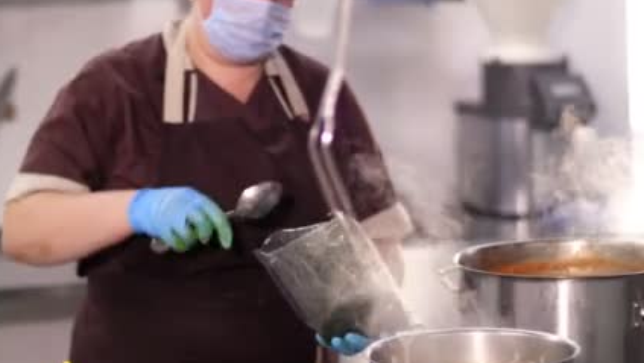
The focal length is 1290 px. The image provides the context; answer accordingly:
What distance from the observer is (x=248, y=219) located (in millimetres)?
1745

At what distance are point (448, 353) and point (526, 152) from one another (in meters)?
1.66

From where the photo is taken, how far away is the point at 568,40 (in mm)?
3084

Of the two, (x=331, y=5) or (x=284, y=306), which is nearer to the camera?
(x=284, y=306)

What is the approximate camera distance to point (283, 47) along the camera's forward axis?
6.51ft

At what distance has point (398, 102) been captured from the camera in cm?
311

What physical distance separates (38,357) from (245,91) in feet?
4.30

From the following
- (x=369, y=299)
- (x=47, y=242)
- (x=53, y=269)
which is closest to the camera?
(x=369, y=299)

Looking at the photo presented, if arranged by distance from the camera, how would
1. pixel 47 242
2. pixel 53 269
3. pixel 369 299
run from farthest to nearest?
pixel 53 269
pixel 47 242
pixel 369 299

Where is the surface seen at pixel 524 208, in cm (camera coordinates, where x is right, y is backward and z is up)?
(43, -276, -6)

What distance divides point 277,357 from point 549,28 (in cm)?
144

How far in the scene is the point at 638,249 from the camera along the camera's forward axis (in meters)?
1.38

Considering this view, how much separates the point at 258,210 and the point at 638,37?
178cm

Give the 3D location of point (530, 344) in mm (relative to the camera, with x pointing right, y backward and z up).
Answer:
(178, -1104, -139)

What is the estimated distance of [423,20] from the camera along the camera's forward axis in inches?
123

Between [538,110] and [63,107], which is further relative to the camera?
[538,110]

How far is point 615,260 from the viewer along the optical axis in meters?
1.40

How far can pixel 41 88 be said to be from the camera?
2.99 m

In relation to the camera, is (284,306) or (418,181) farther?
(418,181)

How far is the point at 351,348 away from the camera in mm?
1354

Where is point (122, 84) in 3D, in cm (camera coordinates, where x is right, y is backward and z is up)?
(-28, -180, 14)

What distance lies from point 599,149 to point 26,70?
1312 millimetres

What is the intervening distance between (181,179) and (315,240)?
1.74 feet
